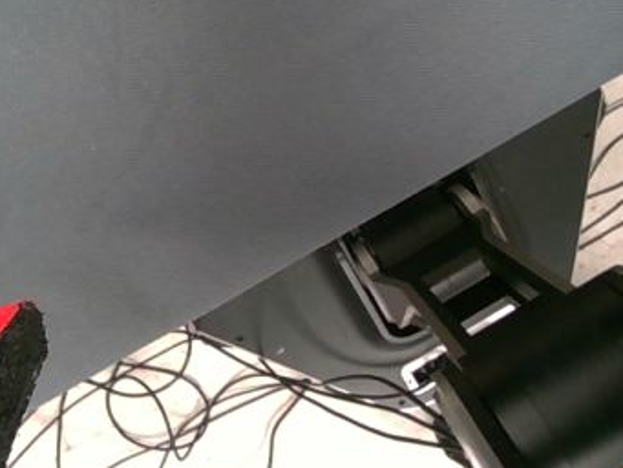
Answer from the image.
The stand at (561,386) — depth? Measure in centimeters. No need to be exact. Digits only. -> 51
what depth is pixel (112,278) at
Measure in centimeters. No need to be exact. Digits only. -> 23
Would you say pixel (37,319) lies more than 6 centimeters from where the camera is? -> Yes.
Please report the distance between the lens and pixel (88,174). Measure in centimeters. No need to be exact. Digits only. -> 21
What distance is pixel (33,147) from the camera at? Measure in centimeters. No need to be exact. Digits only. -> 20
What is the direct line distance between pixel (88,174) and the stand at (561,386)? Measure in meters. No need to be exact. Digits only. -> 0.40
